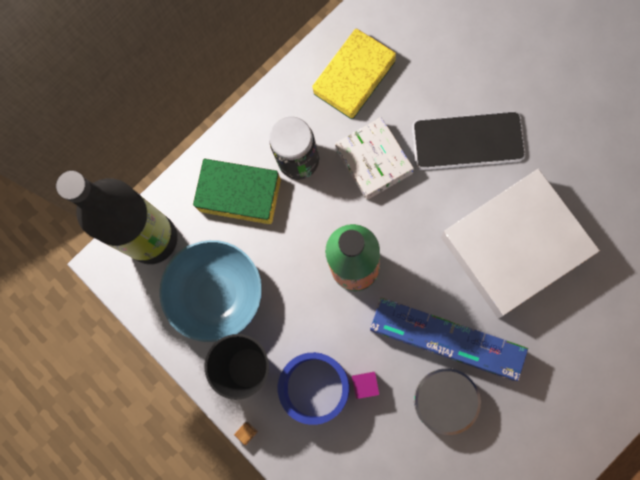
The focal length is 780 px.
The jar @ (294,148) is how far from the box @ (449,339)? 32.0 centimetres
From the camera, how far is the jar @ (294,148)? 100.0 centimetres
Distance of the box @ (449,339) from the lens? 101.4 centimetres
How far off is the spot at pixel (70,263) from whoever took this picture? 110.7 centimetres
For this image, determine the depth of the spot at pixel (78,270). 110.4 centimetres
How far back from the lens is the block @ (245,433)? 102.7 centimetres
